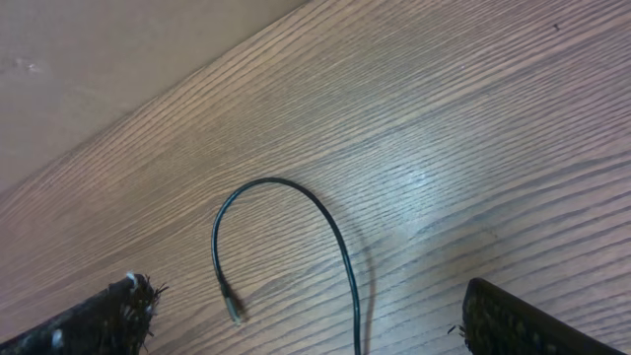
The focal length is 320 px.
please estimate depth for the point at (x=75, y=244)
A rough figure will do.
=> 41 cm
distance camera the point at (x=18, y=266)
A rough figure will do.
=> 44 cm
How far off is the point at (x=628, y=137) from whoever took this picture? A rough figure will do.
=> 23 cm
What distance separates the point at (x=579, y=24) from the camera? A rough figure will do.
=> 25 cm
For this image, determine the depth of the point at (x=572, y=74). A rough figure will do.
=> 25 cm
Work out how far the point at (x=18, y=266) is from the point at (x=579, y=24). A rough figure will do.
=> 70 cm
